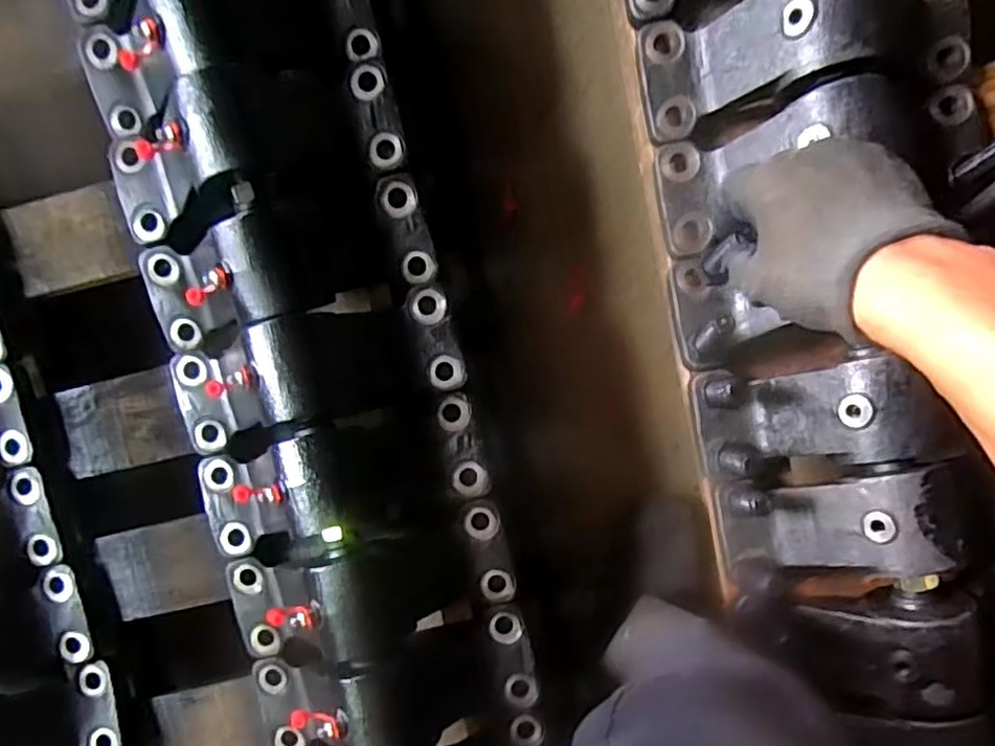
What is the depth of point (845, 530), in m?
0.46
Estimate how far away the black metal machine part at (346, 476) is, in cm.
51.3
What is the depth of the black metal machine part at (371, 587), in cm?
50.3
